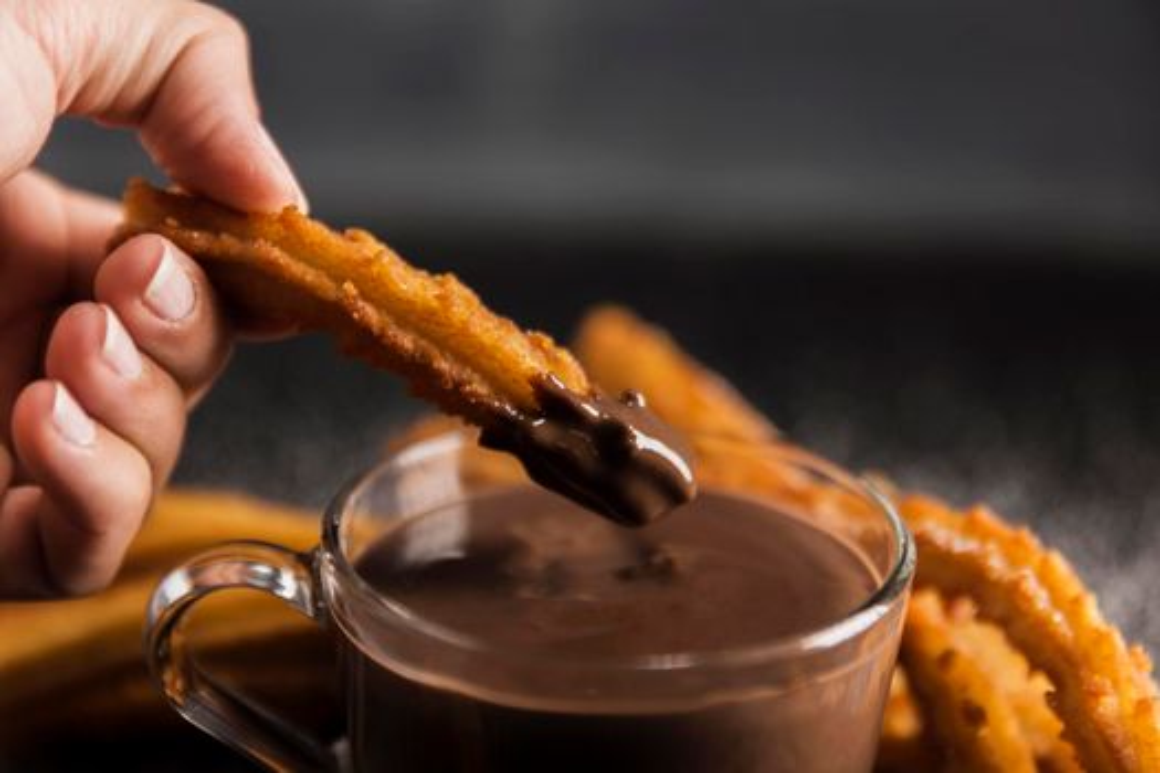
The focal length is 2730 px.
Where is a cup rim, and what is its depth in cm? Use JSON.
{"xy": [648, 661], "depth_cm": 37.1}
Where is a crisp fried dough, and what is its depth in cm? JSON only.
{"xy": [361, 301], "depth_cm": 39.8}
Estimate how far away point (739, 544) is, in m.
0.418
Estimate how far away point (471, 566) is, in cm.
41.0
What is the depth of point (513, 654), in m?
0.373
